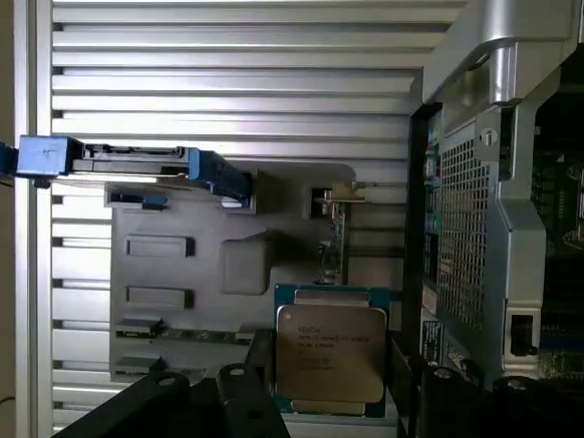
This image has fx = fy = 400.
From the viewpoint of this photo, the cpu @ 331,352 is 14.2 cm away.
The camera sees point 413,194 at a depth of 33.2 cm.
Point 203,40 appears at a camera distance of 36.3 cm.
Seen from the camera, point 228,20 lies at a depth of 36.1 cm.
From where the picture was taken, point 134,387 is about 9.8 cm away.
